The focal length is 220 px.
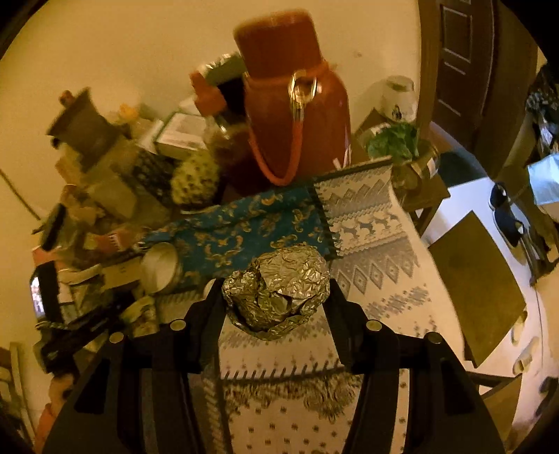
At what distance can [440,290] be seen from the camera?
6.11 inches

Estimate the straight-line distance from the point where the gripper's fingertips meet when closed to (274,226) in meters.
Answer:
0.112

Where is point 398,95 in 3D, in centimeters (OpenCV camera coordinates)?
(30.7, -33.4, 38.1)

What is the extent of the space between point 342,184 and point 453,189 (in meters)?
1.112

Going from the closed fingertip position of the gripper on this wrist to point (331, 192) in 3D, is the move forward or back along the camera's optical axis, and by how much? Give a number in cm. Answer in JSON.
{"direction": "forward", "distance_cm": 6.7}

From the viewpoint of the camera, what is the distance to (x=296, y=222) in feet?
0.743

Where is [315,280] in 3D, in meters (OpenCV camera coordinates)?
(0.019, 0.022, 0.093)

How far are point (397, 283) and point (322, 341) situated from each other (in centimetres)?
8.7

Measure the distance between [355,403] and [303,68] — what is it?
28.3 cm

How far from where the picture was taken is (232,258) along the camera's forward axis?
232 mm

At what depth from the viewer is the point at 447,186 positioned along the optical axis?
85.5 centimetres

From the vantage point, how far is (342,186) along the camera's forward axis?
0.189m

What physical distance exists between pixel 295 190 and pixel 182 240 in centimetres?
16.0

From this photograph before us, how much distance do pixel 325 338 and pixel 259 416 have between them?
0.323 ft

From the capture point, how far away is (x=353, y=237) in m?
0.206

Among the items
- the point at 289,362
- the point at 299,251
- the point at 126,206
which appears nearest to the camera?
the point at 299,251

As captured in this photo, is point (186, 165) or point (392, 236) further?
point (186, 165)

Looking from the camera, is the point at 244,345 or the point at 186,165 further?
the point at 186,165

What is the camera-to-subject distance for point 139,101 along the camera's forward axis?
36.9cm

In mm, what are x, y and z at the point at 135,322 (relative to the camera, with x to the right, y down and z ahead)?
(-167, 111, 205)

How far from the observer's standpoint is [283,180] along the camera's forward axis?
0.629 ft

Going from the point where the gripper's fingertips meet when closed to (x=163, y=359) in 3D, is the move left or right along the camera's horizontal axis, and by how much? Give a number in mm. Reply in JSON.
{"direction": "left", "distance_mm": 36}

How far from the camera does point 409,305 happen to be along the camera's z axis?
15.8 cm

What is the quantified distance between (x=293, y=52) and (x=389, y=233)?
7.55 inches

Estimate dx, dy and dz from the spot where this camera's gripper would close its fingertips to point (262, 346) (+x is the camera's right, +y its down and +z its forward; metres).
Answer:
(-0.011, 0.069, 0.048)

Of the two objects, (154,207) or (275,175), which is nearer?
(275,175)

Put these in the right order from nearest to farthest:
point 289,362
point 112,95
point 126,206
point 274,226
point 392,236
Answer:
1. point 289,362
2. point 392,236
3. point 274,226
4. point 126,206
5. point 112,95
